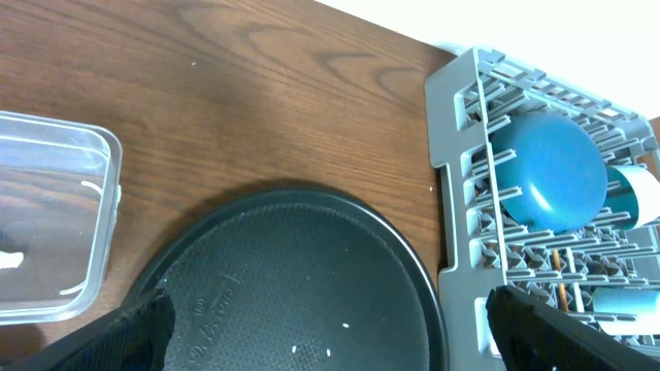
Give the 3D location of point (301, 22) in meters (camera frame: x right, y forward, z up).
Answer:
(-0.045, 0.480, 0.236)

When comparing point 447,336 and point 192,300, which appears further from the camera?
point 447,336

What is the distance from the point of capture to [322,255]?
0.389 metres

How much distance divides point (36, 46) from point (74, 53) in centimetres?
3.0

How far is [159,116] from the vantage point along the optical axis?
1.170ft

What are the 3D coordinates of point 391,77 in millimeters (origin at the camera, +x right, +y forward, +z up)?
(93, 527, 170)

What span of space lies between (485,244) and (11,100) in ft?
1.697

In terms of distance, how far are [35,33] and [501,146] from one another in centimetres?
56.5

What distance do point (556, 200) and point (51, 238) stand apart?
1.890 feet

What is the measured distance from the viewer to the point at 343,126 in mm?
459

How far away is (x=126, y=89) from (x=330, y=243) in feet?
0.912

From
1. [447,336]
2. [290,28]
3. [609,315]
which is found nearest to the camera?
[447,336]

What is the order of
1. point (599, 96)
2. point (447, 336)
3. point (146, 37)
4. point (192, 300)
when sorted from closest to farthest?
point (192, 300), point (146, 37), point (447, 336), point (599, 96)

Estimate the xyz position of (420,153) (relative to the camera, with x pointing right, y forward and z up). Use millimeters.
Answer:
(132, 507, 50)

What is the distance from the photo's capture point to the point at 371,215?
0.415 meters

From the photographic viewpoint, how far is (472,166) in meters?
0.445

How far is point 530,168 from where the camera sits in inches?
17.92

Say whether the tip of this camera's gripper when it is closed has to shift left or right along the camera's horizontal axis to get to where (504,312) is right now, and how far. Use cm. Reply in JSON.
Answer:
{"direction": "right", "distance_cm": 4.7}

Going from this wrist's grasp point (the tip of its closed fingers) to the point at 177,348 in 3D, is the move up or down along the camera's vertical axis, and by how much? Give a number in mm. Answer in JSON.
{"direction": "down", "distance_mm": 115}

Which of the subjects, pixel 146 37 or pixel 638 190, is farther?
pixel 638 190

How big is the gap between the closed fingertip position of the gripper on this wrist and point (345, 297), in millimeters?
307

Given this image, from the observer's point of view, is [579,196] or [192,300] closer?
[192,300]

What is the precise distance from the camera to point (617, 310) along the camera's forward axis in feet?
1.685

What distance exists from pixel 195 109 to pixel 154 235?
0.476ft

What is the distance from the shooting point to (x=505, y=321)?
0.088m

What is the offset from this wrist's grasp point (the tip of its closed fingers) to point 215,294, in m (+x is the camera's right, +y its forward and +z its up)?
(-0.115, 0.235, -0.073)

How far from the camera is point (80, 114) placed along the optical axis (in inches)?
12.78
